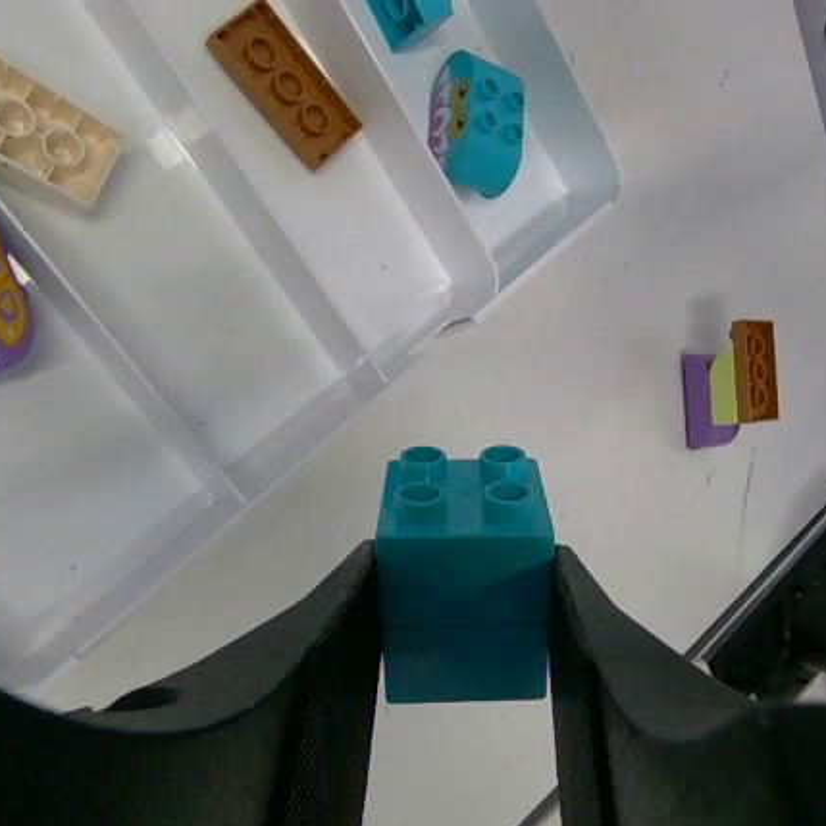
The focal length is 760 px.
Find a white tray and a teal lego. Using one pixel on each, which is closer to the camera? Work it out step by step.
White tray: at (237, 297), depth: about 31.7 cm
Teal lego: at (476, 110), depth: about 35.0 cm
Depths: 31.7 < 35.0
Answer: white tray
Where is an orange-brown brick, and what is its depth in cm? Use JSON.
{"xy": [258, 52], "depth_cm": 31.5}
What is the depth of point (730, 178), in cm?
53.2
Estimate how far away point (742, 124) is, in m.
0.541
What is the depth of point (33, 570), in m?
0.272
